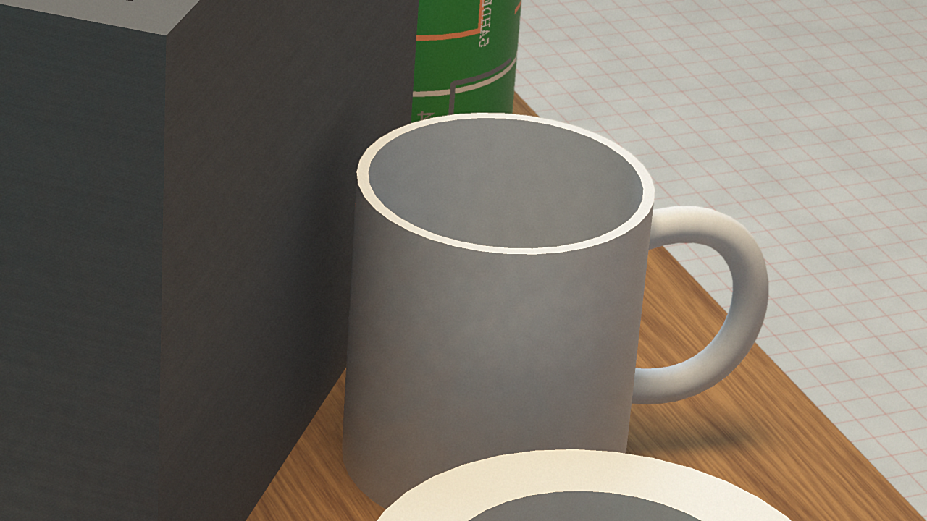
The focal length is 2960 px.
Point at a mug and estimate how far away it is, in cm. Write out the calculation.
Pixel: (513, 315)
Edges: (350, 306), (760, 328)
Apparent size = sqrt((760 - 350)**2 + (328 - 306)**2) = 411 px
Real size ~ 11.4 cm
Depth = focal length * real size / apparent size = 2960 * 11.4 / 411 = 82.1 cm
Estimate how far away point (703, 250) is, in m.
2.501
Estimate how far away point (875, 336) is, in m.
2.395
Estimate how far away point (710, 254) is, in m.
2.496
